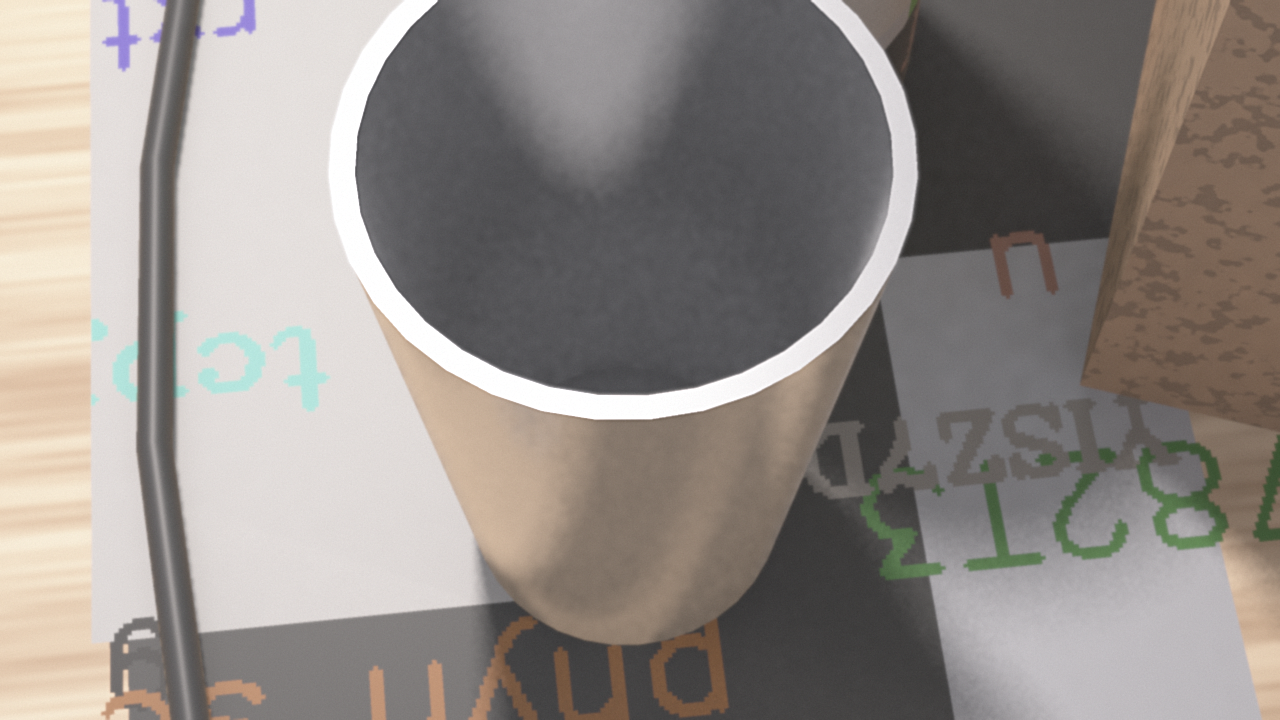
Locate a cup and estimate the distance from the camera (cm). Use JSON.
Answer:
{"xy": [624, 275], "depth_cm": 37.3}

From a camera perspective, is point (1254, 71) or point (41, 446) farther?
point (41, 446)

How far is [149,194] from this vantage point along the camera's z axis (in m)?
0.409

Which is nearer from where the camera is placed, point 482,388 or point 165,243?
point 482,388

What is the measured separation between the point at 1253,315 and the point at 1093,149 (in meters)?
0.066

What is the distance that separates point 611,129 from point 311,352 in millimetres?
87

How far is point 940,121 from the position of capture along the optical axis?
16.67 inches

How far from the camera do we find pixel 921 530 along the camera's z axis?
38.7 centimetres

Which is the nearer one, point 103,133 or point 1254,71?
point 1254,71

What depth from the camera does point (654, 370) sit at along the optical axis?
0.396 metres

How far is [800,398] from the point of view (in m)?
0.291

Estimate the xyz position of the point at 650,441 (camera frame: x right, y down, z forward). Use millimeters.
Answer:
(1, 10, 283)

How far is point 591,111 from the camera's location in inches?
13.27

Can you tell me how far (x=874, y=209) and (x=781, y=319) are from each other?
58 millimetres

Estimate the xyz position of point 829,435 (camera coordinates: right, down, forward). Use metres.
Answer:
(0.032, 0.013, 0.395)

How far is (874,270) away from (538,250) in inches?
3.50

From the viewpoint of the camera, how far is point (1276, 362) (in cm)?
37.5

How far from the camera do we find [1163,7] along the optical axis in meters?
0.413
